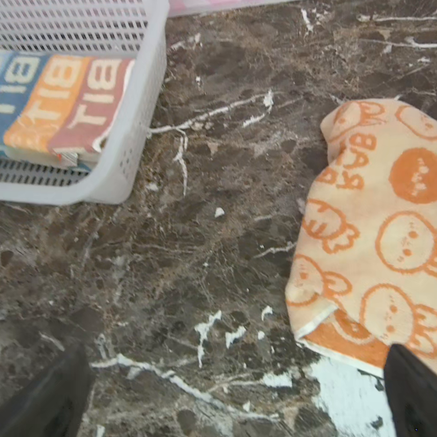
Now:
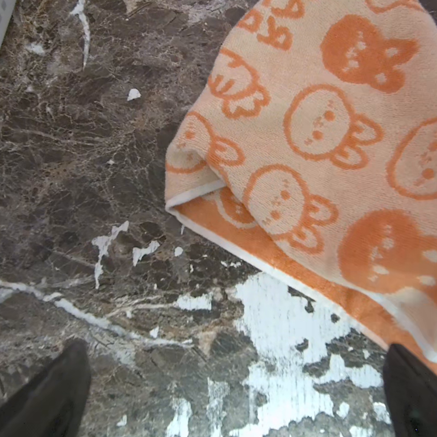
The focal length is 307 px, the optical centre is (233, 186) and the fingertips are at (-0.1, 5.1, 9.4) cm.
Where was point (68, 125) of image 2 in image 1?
[174, 239]
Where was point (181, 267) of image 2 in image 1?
[264, 348]
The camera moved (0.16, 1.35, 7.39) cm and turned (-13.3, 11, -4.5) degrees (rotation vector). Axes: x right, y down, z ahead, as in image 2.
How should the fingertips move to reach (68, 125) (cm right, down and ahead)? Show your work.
In image 1: (174, 239)
Lens distortion: small
Corrected for the turn = (174, 239) rotated by (13.3, -11, 4.5) degrees = (109, 161)
Parallax in x = 109 - 68 = 41 px
Pixels from centre = 109 - 233 = -124 px
Depth = (focal length · move right - pixels from centre · move ahead) / parallax = (307 · 0.16 - (-124) · 7.39) / 41 = (49.12 - (-916.36)) / 41 = 965.48 / 41 = 23.5 cm
Right of the camera ≈ -12.6 cm
Down from the camera ≈ -4.4 cm
Offset = (right, down, depth) - fingertips = (-12.6, -4.4, 23.5) - (-0.1, 5.1, 9.4) = (-12.5, -9.5, 14.1) cm
If I closed now, would that point be between the fingertips? no
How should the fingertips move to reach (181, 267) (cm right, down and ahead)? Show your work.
In image 1: (264, 348)
Lens distortion: small, but non-square pixels can throw off triangulation
Depth by eye ≈ 21.4 cm
Right of the camera ≈ -3.6 cm
Down from the camera ≈ 5.3 cm
Offset = (right, down, depth) - fingertips = (-3.6, 5.3, 21.4) - (-0.1, 5.1, 9.4) = (-3.5, 0.2, 12.0) cm
If I closed now, would that point be between the fingertips? no
